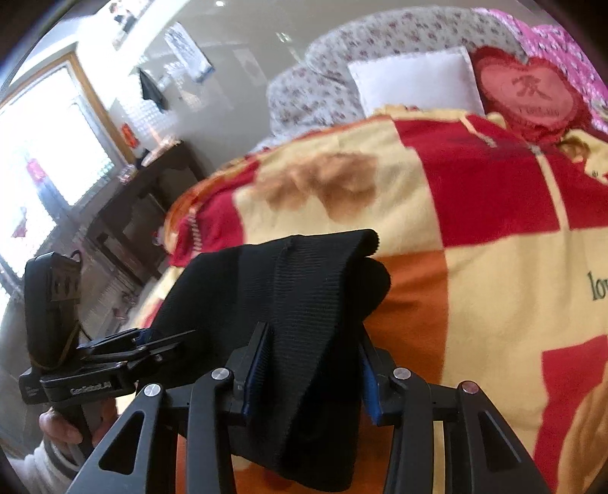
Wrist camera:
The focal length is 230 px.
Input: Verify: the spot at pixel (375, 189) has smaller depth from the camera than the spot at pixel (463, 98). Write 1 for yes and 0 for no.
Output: 1
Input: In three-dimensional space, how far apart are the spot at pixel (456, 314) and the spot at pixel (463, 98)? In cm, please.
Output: 65.0
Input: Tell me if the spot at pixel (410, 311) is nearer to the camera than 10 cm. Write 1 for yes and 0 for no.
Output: 0
